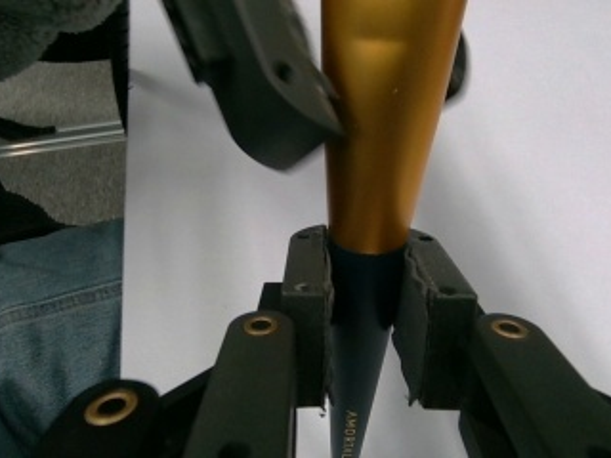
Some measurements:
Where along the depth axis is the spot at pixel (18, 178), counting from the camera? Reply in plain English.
Relative to the camera, the spot at pixel (18, 178) sits at a depth of 0.674 meters.
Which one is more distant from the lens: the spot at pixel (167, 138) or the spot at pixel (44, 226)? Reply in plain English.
Checking the spot at pixel (167, 138) against the spot at pixel (44, 226), the farther from the camera turns out to be the spot at pixel (44, 226).
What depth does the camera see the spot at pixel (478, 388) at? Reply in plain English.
Along the camera's viewing axis, the spot at pixel (478, 388) is 0.066 meters out.
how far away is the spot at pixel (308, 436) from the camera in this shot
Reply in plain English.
Measured from the camera, the spot at pixel (308, 436) is 0.158 meters away.
